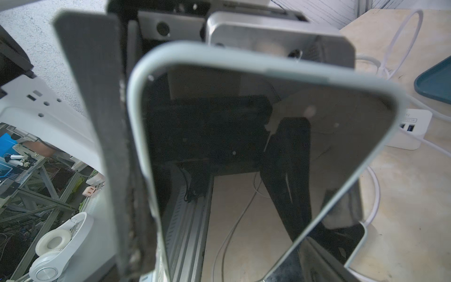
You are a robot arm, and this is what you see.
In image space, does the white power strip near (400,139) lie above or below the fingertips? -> above
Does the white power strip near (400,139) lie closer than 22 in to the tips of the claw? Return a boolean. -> true
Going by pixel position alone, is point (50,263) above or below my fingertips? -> below
